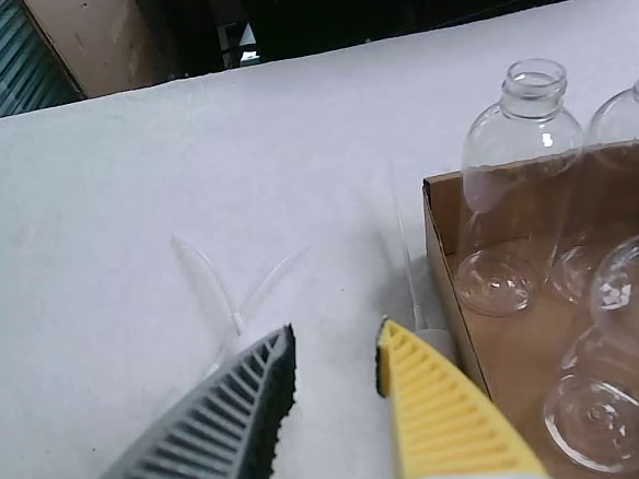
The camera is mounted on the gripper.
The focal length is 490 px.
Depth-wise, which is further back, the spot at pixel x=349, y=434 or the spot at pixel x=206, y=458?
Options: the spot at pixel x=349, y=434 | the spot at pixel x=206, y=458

the spot at pixel x=349, y=434

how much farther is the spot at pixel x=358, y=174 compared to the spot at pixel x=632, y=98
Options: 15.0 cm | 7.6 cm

15.0 cm

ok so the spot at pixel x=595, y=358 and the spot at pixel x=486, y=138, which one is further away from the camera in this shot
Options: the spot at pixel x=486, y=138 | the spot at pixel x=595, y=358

the spot at pixel x=595, y=358

